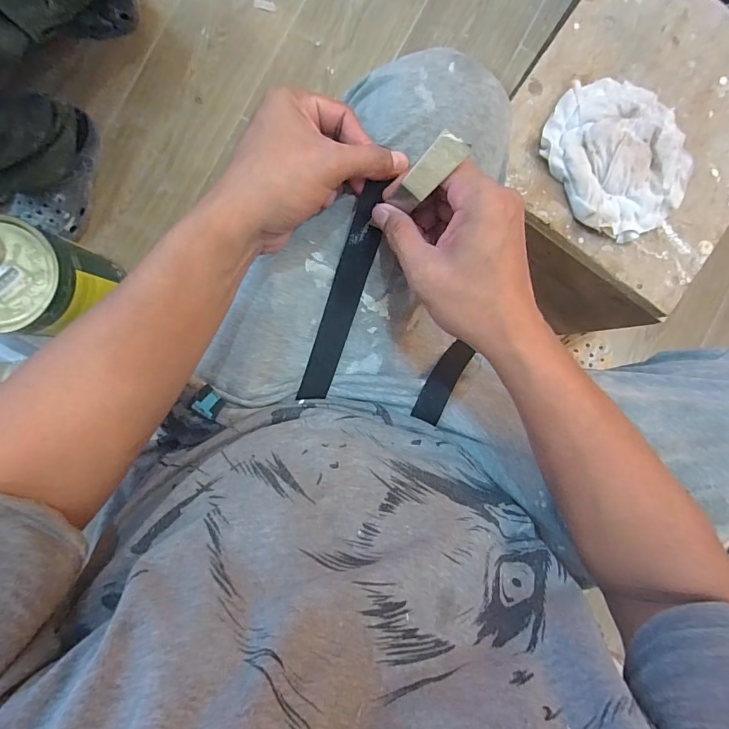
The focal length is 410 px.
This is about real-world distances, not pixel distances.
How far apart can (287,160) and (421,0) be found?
0.814 meters

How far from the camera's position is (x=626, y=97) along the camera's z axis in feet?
1.544

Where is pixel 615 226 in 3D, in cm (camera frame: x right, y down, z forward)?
(29.4, -16.2, 47.1)

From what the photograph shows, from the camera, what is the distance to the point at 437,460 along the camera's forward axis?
1.073ft

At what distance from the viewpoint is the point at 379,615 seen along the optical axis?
228 mm

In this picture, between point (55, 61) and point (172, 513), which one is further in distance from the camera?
point (55, 61)

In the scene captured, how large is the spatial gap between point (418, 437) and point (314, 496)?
0.109 m

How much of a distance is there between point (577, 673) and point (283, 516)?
0.184 m

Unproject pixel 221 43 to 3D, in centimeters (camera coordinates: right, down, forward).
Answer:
(-27.3, -61.7, 78.8)

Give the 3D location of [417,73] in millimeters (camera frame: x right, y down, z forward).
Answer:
(39, -210, 294)

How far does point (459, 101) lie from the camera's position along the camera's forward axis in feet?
0.946

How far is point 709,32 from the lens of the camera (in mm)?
481

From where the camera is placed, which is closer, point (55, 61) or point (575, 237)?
point (575, 237)

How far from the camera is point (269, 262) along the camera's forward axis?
328mm

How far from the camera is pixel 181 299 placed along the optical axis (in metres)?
0.254

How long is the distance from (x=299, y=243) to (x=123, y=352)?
0.147 m

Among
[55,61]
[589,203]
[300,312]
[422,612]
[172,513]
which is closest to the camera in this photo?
[422,612]

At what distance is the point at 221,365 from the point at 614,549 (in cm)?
32.5

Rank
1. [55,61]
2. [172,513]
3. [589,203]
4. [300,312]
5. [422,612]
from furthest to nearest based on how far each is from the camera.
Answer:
[55,61], [589,203], [300,312], [172,513], [422,612]

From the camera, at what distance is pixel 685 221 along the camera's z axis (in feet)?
1.595

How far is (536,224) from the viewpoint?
0.488 metres

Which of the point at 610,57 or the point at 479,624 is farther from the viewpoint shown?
the point at 610,57

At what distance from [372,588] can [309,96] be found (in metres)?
0.309
